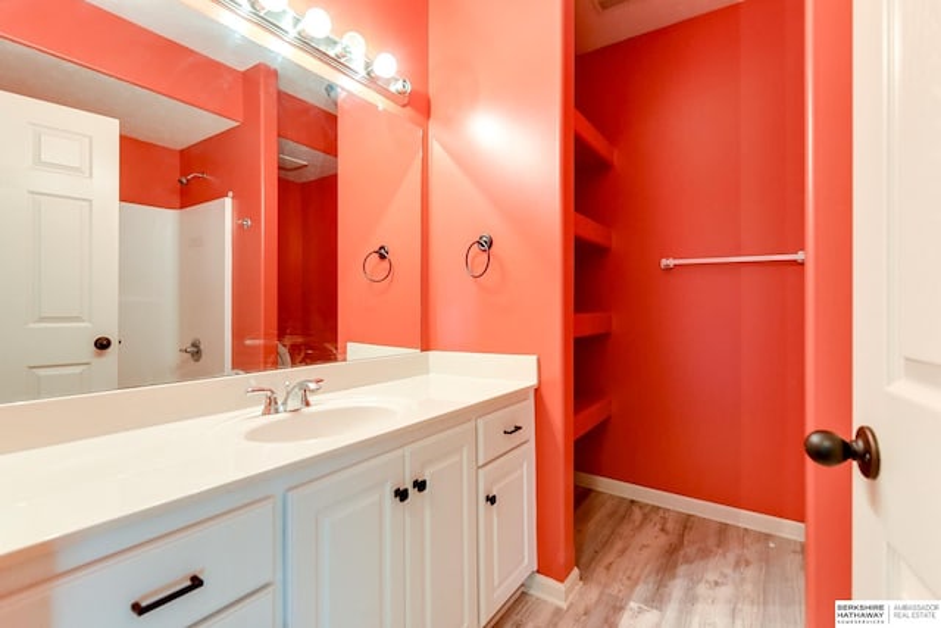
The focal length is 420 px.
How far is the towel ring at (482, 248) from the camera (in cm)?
171.9
